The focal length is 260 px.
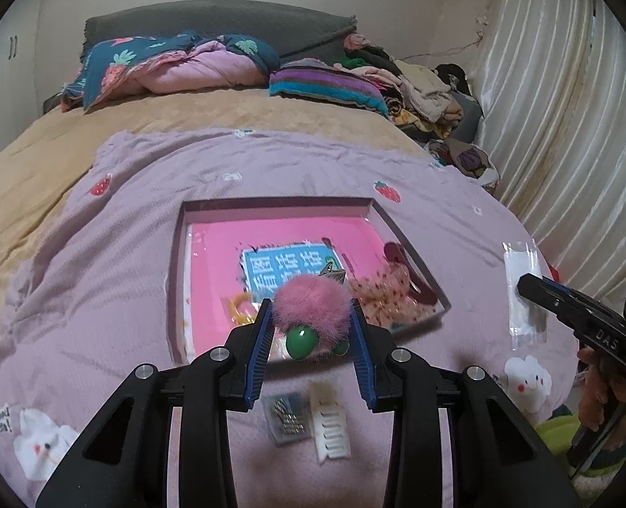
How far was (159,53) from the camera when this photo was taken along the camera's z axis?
26.62 inches

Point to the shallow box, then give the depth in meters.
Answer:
(409, 247), 0.347 meters

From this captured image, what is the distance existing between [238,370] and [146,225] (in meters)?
0.307

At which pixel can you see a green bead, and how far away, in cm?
[302,343], 9.8 cm

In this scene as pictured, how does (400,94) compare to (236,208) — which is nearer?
(236,208)

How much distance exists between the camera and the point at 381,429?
194 millimetres

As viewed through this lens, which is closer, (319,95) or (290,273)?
(290,273)

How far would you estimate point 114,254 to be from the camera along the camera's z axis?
0.817 feet

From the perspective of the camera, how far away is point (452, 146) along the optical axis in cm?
146.4

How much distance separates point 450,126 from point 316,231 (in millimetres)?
1811

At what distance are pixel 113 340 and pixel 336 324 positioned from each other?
235 mm

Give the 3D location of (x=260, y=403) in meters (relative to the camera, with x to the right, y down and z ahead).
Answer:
(-0.046, 0.132, 0.193)

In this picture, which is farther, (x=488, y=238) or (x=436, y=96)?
(x=436, y=96)

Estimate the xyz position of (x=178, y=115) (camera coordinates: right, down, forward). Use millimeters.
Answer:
(-436, -445, 651)

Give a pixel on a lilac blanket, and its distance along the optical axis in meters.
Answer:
[103,280], 0.224 meters

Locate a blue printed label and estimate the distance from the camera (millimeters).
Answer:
(287, 268), 309 millimeters

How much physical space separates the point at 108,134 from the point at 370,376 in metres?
0.872

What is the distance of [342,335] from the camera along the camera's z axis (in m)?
0.104

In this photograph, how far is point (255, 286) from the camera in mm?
279

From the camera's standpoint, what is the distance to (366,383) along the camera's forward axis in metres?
0.074

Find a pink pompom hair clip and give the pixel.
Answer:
(311, 307)

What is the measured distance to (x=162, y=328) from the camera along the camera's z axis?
218 mm
